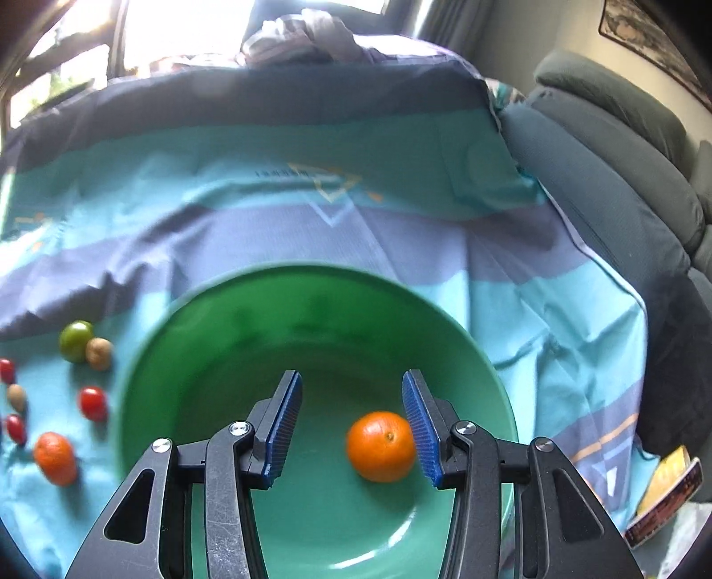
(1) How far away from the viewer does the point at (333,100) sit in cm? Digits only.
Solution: 42
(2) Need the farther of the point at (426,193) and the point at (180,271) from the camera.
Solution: point at (426,193)
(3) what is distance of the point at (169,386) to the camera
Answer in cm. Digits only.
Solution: 13
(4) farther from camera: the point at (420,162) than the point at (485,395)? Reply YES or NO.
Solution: YES.
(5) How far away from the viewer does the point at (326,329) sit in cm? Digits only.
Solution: 21
